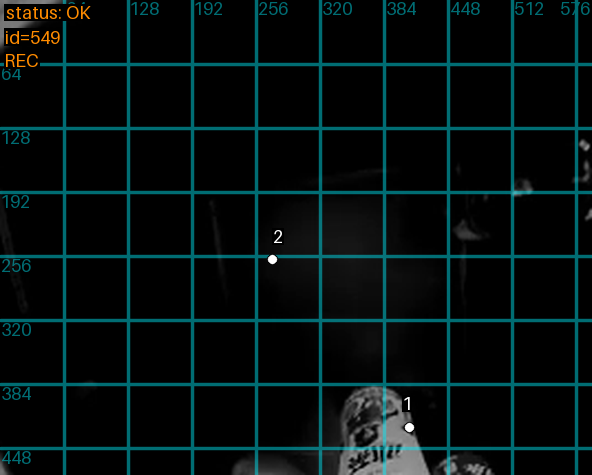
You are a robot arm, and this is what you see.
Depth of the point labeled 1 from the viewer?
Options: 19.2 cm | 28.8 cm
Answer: 28.8 cm
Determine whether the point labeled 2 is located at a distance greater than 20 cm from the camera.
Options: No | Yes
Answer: Yes
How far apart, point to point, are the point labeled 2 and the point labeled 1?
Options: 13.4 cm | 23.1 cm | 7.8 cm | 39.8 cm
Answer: 23.1 cm
